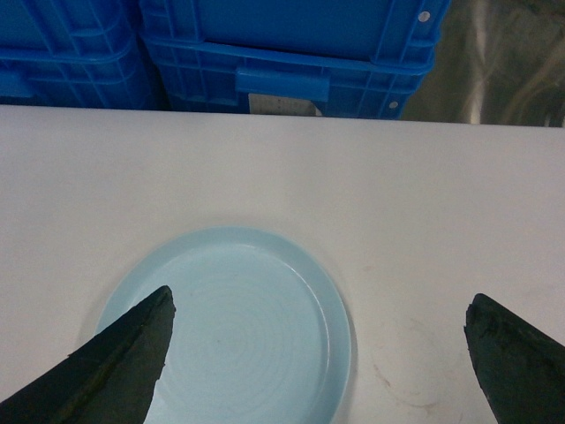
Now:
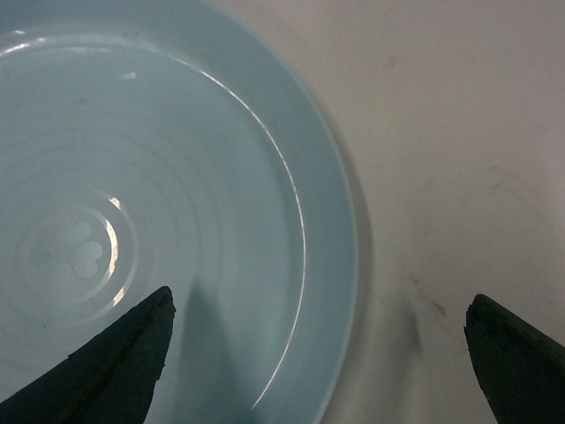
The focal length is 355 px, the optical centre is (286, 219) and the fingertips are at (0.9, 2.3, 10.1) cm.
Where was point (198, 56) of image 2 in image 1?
[284, 259]
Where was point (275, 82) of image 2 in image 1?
[318, 277]
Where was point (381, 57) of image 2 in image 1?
[363, 266]
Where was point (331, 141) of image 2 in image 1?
[340, 302]
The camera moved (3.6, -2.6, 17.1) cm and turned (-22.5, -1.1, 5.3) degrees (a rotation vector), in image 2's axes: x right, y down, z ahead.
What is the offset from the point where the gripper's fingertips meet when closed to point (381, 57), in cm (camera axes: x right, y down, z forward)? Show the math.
Match in image 1: (363, 266)
Lens distortion: small
Without the rotation = (363, 266) rotated by (22.5, 1.1, -5.3) degrees = (370, 116)
Parallax in y = 116 − 57 = 59 px
Pixels from centre = 116 − 219 = -103 px
Depth = (focal length × move down − pixels from centre × move ahead) / parallax = (355 × (-2.6) − (-103) × 17.1) / 59 = (-923 − (-1761.3)) / 59 = 838.3 / 59 = 14.2 cm
Right of the camera = (x − centre x) × depth / focal length = (381 − 286) × 14.2 / 355 = 3.8 cm
Down from the camera = (y − centre y) × depth / focal length = (57 − 219) × 14.2 / 355 = -6.5 cm
From the fingertips = (right, down, depth) − fingertips = (3.8, -6.5, 14.2) − (0.9, 2.3, 10.1) = (2.9, -8.8, 4.1) cm
Would closing now pinch that exact spot? no
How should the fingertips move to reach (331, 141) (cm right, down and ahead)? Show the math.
Match in image 1: (340, 302)
Lens distortion: small, but there's too little parallax to triangulate reliably
Depth by eye ≈ 12.4 cm
Right of the camera = (x − centre x) × depth / focal length = (331 − 286) × 12.4 / 355 = 1.6 cm
Down from the camera = (y − centre y) × depth / focal length = (141 − 219) × 12.4 / 355 = -2.7 cm
From the fingertips = (right, down, depth) − fingertips = (1.6, -2.7, 12.4) − (0.9, 2.3, 10.1) = (0.7, -5.0, 2.3) cm
Would closing now pinch that exact spot? no
